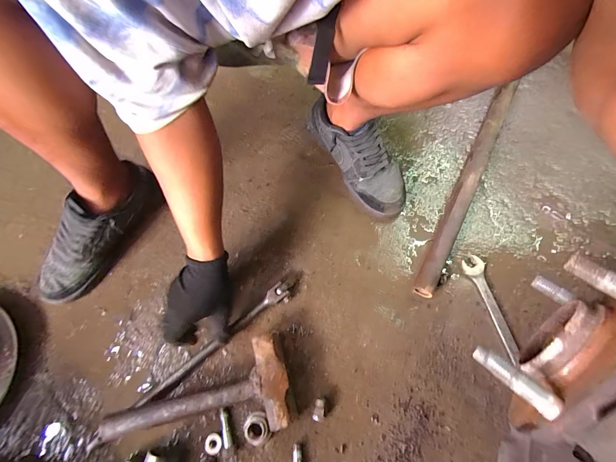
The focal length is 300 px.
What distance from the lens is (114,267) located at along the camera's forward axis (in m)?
0.53

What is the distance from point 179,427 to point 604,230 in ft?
2.56

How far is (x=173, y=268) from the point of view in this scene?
0.54m

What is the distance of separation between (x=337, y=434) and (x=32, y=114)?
53.6 centimetres

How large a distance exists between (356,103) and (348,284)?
289 mm

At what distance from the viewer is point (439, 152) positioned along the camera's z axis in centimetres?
61.6

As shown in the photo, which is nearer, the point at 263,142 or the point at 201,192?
the point at 201,192

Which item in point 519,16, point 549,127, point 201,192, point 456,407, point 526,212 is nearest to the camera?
point 519,16

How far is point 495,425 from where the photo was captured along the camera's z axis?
429 millimetres

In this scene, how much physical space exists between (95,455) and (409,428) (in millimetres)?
451

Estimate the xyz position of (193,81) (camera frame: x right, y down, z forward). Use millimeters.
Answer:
(-116, -151, 306)

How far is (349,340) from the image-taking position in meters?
0.49

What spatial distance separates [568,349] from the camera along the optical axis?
0.545 ft

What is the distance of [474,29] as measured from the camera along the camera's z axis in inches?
8.32

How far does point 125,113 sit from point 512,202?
636 millimetres

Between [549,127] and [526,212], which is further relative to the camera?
[549,127]

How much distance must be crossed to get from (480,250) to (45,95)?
2.086 feet

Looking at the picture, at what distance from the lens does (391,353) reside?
47.6cm

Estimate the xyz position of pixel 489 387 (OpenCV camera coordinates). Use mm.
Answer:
(270, 233, 449)

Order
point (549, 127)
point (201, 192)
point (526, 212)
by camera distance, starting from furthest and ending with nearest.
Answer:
point (549, 127), point (526, 212), point (201, 192)

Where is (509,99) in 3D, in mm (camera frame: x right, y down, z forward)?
(415, -271, 620)

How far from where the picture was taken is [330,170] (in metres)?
0.61
